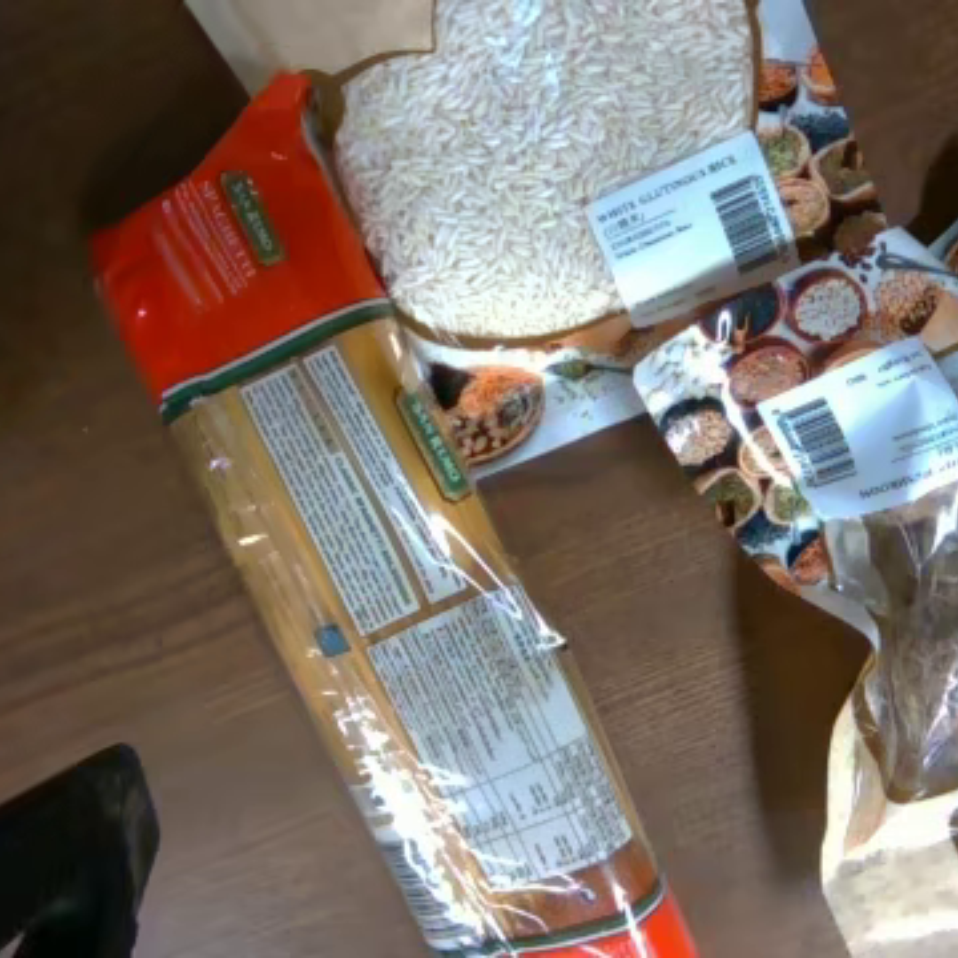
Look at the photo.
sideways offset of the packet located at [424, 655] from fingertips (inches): left: 1.7
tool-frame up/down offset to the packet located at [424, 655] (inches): down: 2.8
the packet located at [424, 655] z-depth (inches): 9.3
